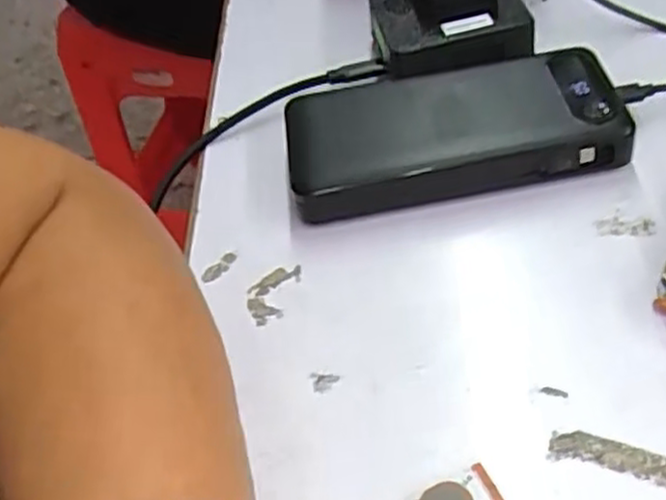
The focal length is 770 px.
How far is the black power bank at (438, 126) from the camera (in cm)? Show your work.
Endpoints: (288, 168), (625, 105)
Real size ≈ 16.6 cm
Size in pixels = √((625 - 288)² + (168 - 105)²) = 343 px
Distance from the camera = focal length · real size / size in pixels = 770 · 16.6 / 343 = 37.3 cm
